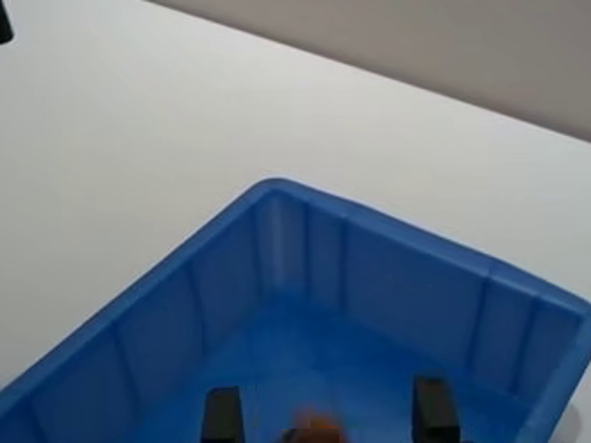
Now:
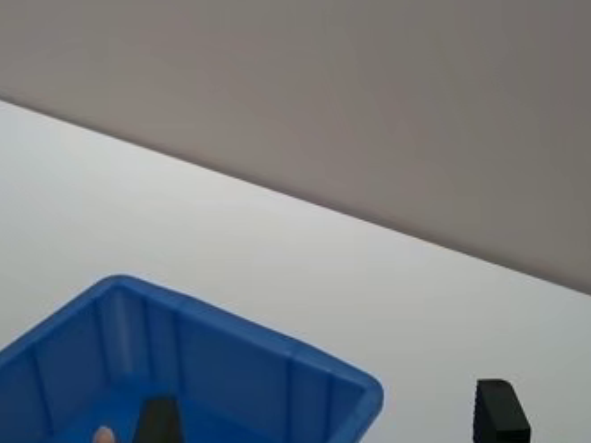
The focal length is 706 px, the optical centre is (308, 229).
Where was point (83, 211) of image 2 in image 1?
[209, 108]
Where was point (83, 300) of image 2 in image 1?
[238, 208]
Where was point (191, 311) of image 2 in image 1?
[363, 221]
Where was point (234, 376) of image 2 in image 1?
[411, 294]
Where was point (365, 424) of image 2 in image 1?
[586, 358]
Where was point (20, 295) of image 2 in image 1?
[153, 200]
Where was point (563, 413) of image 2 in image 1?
out of view
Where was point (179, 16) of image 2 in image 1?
out of view
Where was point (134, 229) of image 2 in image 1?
[266, 128]
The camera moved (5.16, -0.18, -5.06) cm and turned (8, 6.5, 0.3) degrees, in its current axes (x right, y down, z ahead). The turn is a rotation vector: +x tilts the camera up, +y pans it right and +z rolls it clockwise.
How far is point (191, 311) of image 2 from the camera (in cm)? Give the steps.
In image 1: (363, 221)
Lens distortion: small
Corrected for the turn = (363, 221) rotated by (-8, -6.5, -0.3) degrees = (283, 320)
Shift in x = 283 - 191 = 92 px
Pixels from centre = 283 - 308 = -25 px
Depth = (focal length × move right - pixels from centre × move ahead) / shift = (706 × 5.16 - (-25) × (-5.06)) / 92 = (3642.96 - 126.5) / 92 = 3516.46 / 92 = 38.2 cm
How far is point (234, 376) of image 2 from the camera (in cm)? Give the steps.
In image 1: (411, 294)
Lens distortion: small
Corrected for the turn = (411, 294) rotated by (-8, -6.5, -0.3) degrees = (332, 394)
Shift in x = 332 - 234 = 98 px
Pixels from centre = 332 - 308 = 24 px
Depth = (focal length × move right - pixels from centre × move ahead) / shift = (706 × 5.16 - 24 × (-5.06)) / 98 = (3642.96 - (-121.44)) / 98 = 3764.4 / 98 = 38.4 cm
